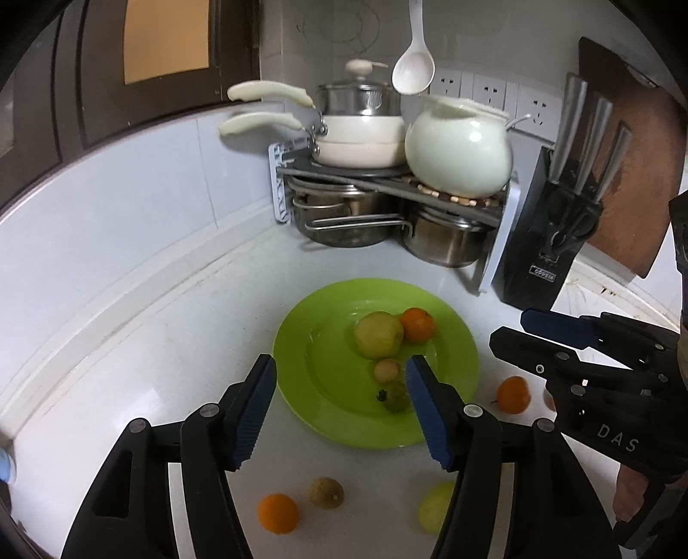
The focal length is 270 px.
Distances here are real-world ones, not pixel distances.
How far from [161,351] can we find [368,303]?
0.279 metres

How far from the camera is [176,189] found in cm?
32.2

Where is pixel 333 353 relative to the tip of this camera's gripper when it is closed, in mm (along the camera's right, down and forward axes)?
(-7, 33, 150)

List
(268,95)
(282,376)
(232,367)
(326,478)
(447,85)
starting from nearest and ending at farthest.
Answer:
1. (326,478)
2. (282,376)
3. (232,367)
4. (268,95)
5. (447,85)

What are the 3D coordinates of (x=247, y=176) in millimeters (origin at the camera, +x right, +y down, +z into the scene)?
(-170, -208, 425)

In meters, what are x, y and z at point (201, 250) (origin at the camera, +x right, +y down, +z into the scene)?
(-0.231, -0.068, 0.393)

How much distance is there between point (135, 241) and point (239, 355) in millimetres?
236

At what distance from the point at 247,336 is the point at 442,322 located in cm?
23.6

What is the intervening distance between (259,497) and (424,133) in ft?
1.375

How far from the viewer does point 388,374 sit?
235 millimetres

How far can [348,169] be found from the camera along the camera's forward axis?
1.240 ft

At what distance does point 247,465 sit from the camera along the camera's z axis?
0.614ft

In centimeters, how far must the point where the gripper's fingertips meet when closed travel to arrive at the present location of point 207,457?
8.5

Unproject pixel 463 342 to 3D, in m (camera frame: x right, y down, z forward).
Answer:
(0.139, 0.058, 0.272)

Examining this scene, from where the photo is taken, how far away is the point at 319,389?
24.1cm

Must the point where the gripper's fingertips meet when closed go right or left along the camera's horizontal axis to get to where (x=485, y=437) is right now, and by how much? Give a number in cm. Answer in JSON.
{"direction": "right", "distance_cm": 4.2}

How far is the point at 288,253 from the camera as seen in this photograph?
17.24 inches

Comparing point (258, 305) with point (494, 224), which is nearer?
point (494, 224)

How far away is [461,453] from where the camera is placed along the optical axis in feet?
0.196

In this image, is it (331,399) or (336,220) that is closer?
(331,399)

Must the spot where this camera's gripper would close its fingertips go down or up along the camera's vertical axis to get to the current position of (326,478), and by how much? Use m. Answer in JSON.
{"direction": "down", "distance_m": 0.111}

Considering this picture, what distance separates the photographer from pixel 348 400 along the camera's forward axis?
237 millimetres

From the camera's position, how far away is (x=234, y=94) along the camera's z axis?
27.4cm

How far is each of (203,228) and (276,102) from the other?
27.7cm

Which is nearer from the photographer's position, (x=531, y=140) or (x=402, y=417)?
(x=402, y=417)

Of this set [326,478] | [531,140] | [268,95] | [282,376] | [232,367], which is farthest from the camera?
[531,140]

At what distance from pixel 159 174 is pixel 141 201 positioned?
0.150ft
